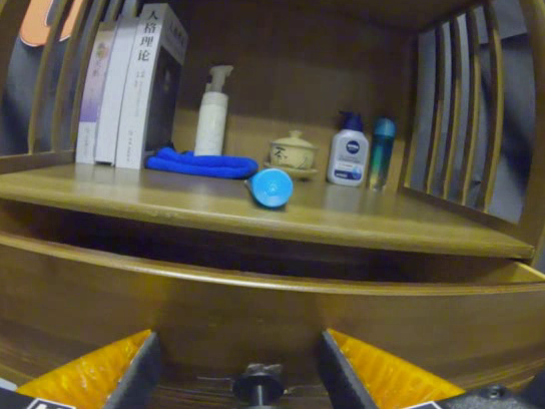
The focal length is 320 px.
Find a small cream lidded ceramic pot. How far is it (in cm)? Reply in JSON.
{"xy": [294, 152], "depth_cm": 47.1}
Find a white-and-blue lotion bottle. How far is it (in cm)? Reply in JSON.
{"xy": [349, 150], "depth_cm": 51.2}
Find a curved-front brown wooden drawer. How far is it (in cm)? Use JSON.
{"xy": [240, 316], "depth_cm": 13.8}
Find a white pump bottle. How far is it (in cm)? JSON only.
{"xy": [211, 112], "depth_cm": 48.4}
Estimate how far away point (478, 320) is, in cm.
14.0
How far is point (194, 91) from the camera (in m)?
0.524
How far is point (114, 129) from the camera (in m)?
0.385
